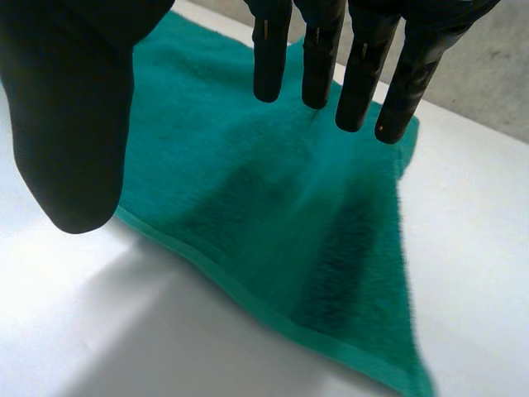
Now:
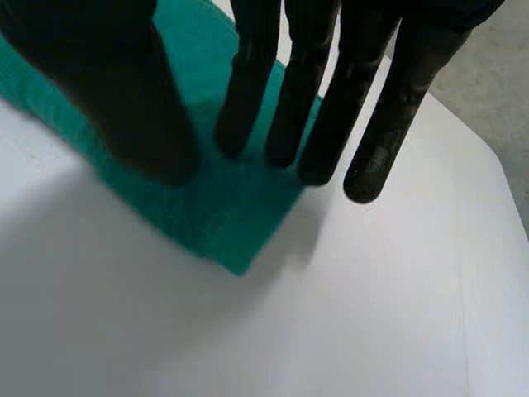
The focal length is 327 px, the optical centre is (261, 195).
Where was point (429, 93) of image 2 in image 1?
[496, 130]
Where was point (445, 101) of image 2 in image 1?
[516, 134]
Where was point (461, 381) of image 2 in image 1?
out of view
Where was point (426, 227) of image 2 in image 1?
out of view
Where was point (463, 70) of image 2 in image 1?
[527, 102]
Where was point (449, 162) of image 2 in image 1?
out of view
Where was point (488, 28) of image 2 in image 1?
out of view
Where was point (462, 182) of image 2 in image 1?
out of view
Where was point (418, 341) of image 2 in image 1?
out of view
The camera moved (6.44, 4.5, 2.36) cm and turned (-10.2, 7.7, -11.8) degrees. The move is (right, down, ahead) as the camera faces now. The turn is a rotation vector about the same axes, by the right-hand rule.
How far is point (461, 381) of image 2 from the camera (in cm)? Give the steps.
Match in image 1: out of view, so can't triangulate
Depth by eye ≈ 18.9 cm
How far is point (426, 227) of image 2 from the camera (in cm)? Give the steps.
Match in image 1: out of view, so can't triangulate
Depth by eye ≈ 26.0 cm
